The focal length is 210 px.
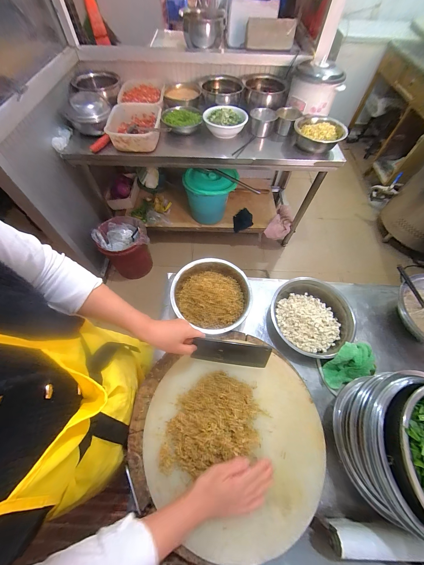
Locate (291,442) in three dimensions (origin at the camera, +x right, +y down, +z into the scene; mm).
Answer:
(163, 329, 435)

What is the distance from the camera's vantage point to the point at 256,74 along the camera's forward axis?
1.341m

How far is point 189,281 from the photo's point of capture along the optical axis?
67.6 centimetres

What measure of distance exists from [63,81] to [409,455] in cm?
192.3

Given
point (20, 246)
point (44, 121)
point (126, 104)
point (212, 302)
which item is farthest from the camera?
point (126, 104)

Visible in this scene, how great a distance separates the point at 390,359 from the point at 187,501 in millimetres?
647

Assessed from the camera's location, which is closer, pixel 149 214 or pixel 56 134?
pixel 56 134

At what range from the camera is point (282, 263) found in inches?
73.14

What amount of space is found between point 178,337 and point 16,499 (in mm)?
270

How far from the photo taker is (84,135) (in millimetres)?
1150

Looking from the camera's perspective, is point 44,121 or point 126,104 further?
point 126,104

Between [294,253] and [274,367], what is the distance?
1475 mm

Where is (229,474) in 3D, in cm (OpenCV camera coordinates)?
(3.0, 33.0, 36.4)

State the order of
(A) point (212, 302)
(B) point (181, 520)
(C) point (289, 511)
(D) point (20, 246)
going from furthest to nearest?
(A) point (212, 302), (C) point (289, 511), (B) point (181, 520), (D) point (20, 246)

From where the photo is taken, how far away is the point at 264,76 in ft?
4.586

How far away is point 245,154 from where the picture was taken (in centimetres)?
119.9

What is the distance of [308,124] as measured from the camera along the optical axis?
4.015ft

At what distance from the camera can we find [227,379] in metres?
0.481

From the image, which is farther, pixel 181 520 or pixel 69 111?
pixel 69 111

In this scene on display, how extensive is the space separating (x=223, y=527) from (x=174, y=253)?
1.770 meters

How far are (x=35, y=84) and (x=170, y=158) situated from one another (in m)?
0.736

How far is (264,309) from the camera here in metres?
0.698

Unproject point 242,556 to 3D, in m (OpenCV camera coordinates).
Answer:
(0.050, 0.460, 0.355)
